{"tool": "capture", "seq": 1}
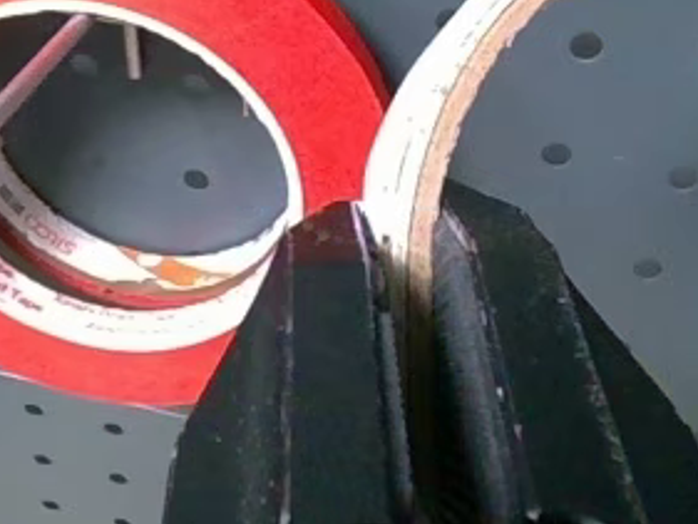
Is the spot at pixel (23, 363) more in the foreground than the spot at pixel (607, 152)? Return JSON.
{"estimate": false}
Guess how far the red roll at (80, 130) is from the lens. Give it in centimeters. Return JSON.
{"estimate_cm": 21}
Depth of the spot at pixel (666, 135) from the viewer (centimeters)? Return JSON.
{"estimate_cm": 20}
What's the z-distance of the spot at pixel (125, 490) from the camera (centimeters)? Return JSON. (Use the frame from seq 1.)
{"estimate_cm": 31}
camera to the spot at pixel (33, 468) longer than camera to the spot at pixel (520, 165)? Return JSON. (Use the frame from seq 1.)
{"estimate": true}
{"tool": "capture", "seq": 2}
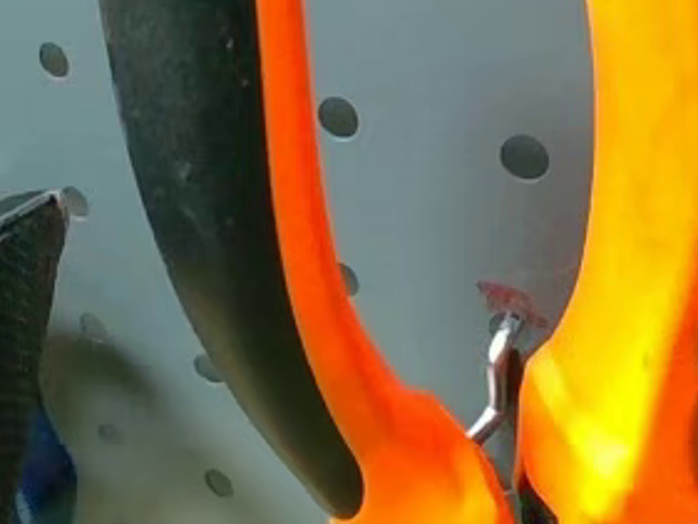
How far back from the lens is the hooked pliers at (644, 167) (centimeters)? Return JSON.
{"estimate_cm": 9}
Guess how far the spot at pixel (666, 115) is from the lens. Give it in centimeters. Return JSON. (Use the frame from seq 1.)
{"estimate_cm": 19}
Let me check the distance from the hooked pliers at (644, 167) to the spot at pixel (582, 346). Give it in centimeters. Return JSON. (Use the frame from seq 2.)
{"estimate_cm": 2}
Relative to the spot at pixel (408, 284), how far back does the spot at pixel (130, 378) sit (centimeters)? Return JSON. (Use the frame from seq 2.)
{"estimate_cm": 4}
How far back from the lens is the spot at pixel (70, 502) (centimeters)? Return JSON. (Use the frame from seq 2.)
{"estimate_cm": 19}
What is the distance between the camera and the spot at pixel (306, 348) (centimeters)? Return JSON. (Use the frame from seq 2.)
{"estimate_cm": 8}
